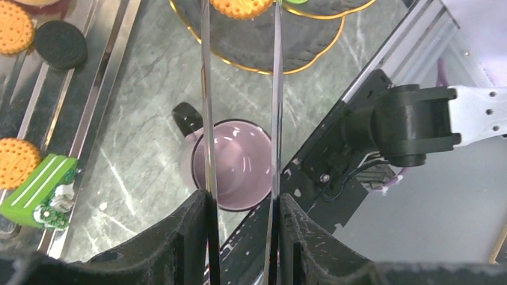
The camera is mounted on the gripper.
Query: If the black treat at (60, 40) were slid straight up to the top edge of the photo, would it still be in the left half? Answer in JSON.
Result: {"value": "yes"}
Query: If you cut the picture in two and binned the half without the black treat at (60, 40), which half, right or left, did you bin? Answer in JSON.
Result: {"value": "right"}
